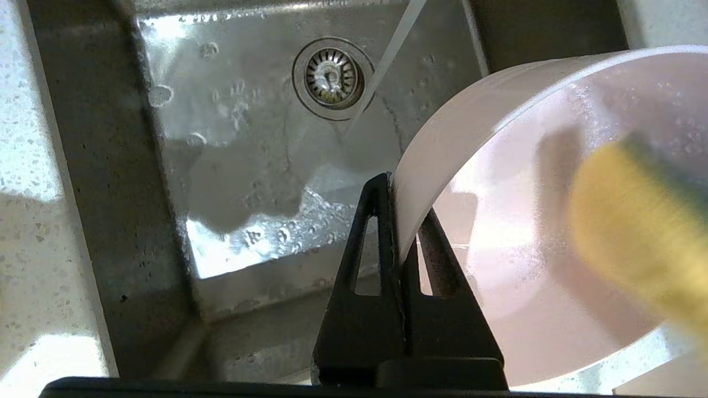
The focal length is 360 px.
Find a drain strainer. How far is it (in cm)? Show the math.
Location: (333, 69)
Opposite edges: (313, 112), (345, 40)
Span in the image = sqrt((345 - 313)^2 + (112 - 40)^2) = 79 px
True span: about 11.4 cm
Depth = focal length * true span / span in the image = 360 * 11.4 / 79 = 51.9 cm
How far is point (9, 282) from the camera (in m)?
0.220
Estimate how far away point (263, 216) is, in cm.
46.7
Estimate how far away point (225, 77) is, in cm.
47.1
